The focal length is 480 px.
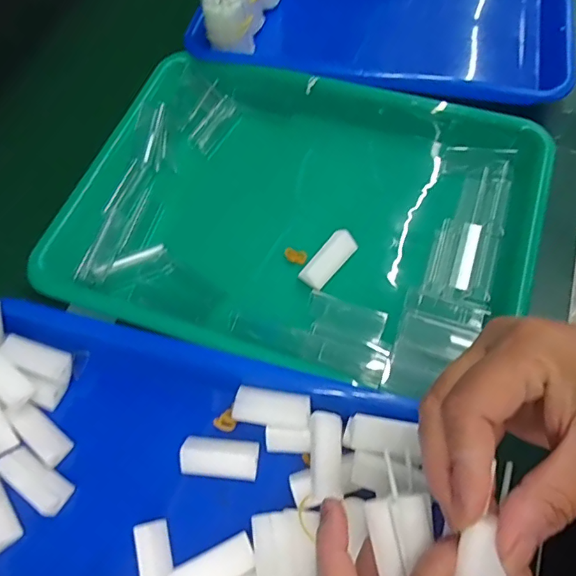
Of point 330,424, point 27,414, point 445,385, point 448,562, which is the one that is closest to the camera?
point 448,562

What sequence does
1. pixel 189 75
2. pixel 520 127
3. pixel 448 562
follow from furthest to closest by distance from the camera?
pixel 189 75
pixel 520 127
pixel 448 562

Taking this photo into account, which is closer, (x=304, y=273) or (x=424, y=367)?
(x=424, y=367)

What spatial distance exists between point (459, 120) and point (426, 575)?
1.073ft

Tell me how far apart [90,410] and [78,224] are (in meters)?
0.138

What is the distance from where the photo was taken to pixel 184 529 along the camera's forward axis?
0.930ft

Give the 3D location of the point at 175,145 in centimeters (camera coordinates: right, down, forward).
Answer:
(-9.5, -11.9, 40.5)

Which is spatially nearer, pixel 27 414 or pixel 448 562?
pixel 448 562

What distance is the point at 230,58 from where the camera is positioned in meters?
0.421

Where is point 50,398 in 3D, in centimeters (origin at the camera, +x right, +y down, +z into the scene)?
(-15.5, 7.3, 31.6)

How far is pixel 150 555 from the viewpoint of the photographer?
0.267 meters

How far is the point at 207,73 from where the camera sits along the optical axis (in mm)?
414

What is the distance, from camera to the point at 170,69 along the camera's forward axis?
41.6cm

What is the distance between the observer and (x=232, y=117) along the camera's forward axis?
16.30 inches

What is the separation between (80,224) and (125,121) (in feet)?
0.341

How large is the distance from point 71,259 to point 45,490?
15.4 centimetres

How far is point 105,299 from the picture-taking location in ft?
1.090

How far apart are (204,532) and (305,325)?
0.141 m

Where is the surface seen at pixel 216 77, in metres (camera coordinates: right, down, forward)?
(-0.062, -0.180, 0.414)

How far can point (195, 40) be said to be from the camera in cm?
42.7

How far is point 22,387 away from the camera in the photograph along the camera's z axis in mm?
301

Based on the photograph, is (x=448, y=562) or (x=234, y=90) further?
(x=234, y=90)

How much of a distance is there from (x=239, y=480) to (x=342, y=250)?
0.170m
